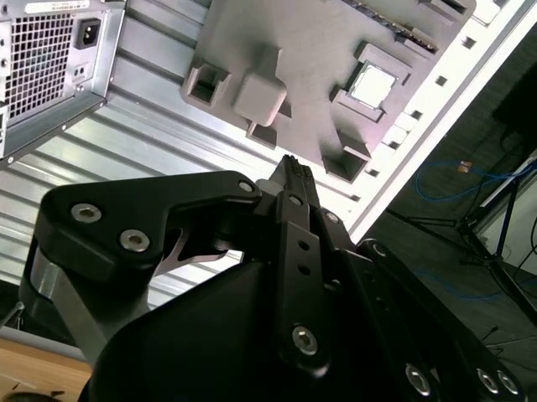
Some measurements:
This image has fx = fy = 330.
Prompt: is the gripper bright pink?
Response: no, it's black

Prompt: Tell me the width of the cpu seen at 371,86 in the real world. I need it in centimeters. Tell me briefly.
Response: Something like 3.6 centimetres.

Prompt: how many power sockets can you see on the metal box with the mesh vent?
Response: there's one power socket.

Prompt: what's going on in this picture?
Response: a black robot gripper is hovering over a ridged metallic surface with a grey tray holding a shiny square chip, next to a metal box with a vent.

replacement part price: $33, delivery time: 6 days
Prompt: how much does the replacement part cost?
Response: $33

